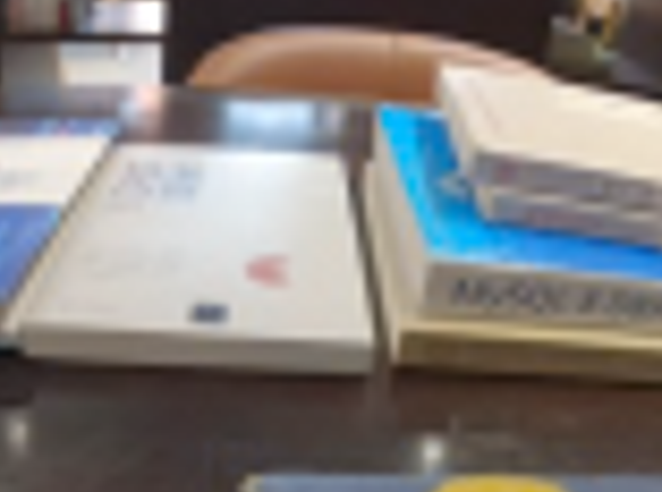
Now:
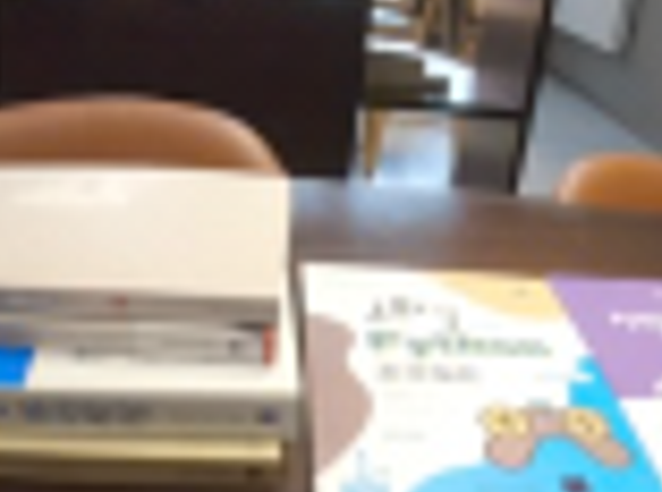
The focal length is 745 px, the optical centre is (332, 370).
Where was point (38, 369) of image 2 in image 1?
out of view
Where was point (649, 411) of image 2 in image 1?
out of view
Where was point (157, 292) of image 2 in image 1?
out of view
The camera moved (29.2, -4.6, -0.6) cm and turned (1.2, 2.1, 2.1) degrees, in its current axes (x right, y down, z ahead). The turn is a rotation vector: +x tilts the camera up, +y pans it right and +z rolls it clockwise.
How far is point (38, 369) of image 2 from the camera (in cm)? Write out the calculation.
In image 1: out of view, so can't triangulate
Depth ~ 33.5 cm
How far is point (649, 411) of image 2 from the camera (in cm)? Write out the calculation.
In image 1: out of view, so can't triangulate
Depth ~ 41.9 cm
